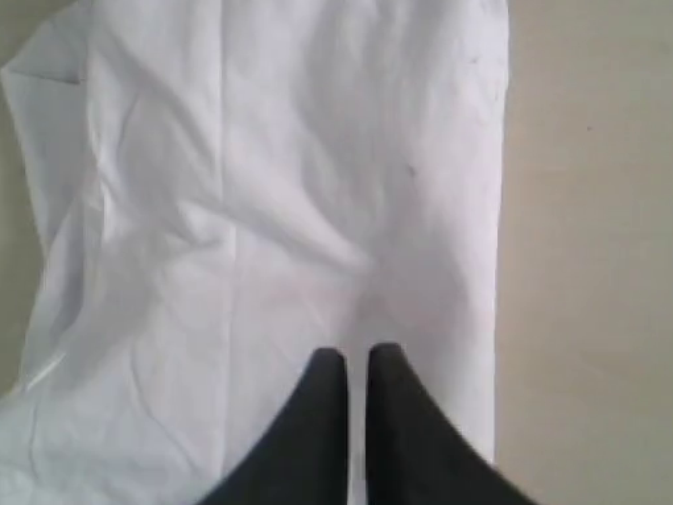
### Please estimate how far the T-shirt located at (264, 169) lies from pixel (240, 423).
A) 202 mm
B) 107 mm
C) 56 mm
B)

### So is the T-shirt located at (264, 169) further from the camera than 500 mm, would you say?
A) No
B) Yes
A)

### From pixel (430, 85), how far is pixel (251, 8)?
A) 147 mm
B) 42 mm
C) 78 mm
C)

### How far is pixel (251, 8) from where the picture was taken?
A) 438 mm
B) 138 mm
C) 779 mm
D) 246 mm
D)

### Distance from camera to pixel (268, 244): does it exceed 100 mm?
A) Yes
B) No
A)

### Depth reading at pixel (24, 166)?
A) 509 mm
B) 356 mm
B)

### What depth would a depth sensor at the camera report for pixel (430, 85)?
A) 221 mm
B) 365 mm
A)

### Given pixel (294, 166) and pixel (323, 435), return the one closer to the camera.
A) pixel (294, 166)
B) pixel (323, 435)
B)

